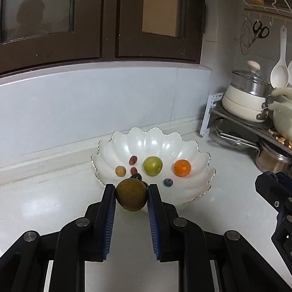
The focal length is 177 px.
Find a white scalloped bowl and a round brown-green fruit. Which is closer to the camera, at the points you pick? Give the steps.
White scalloped bowl: at (190, 150), depth ≈ 45.6 cm
Round brown-green fruit: at (131, 195), depth ≈ 11.0 cm
Comparison: 11.0 < 45.6
Closer: round brown-green fruit
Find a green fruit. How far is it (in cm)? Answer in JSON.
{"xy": [152, 166], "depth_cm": 40.8}
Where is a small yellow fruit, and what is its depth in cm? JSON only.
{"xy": [120, 171], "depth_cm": 41.4}
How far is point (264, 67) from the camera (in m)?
0.428
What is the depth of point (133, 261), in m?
0.252
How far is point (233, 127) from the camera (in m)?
0.622
